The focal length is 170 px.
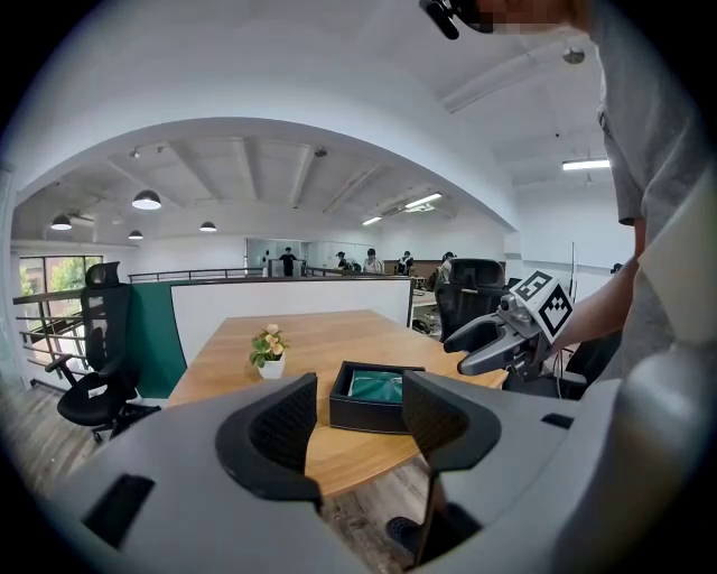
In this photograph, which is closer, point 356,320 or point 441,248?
point 356,320

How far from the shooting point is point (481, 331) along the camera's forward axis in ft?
0.823

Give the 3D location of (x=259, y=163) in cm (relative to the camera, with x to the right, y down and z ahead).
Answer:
(-243.5, -308.0, 327.7)

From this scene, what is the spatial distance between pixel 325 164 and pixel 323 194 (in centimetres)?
168.8

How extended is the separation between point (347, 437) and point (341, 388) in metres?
0.103

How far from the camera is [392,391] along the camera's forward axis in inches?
12.27

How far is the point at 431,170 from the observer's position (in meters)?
1.555

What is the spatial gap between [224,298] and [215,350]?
0.488m

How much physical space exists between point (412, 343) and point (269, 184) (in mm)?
5817

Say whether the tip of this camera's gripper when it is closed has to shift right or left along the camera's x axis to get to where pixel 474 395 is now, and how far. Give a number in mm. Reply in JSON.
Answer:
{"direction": "right", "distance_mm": 42}

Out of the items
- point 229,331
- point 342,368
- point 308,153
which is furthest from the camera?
point 308,153

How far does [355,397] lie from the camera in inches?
11.08

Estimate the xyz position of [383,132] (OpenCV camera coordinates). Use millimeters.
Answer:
(244, -1452, 1250)

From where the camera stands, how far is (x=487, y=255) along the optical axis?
367.1cm

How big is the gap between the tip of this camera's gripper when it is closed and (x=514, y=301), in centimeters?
25.6

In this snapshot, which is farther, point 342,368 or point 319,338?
point 319,338

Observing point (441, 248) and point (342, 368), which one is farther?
point (441, 248)

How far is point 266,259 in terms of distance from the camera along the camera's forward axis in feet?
16.917

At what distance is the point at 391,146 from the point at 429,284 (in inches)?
153.09

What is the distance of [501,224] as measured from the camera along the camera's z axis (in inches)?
110.82

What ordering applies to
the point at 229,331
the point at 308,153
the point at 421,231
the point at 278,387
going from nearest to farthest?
the point at 278,387 < the point at 229,331 < the point at 308,153 < the point at 421,231

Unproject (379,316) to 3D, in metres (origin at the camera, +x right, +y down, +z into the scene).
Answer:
(0.146, 0.200, 1.128)

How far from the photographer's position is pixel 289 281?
1057 mm

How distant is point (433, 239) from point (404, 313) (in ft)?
13.920

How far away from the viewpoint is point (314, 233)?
18.396ft

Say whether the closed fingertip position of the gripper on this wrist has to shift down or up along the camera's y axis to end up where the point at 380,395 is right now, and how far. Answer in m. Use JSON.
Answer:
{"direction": "down", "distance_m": 0.168}

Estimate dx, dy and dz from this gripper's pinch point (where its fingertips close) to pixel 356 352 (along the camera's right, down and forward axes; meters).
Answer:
(-0.012, 0.202, 0.522)
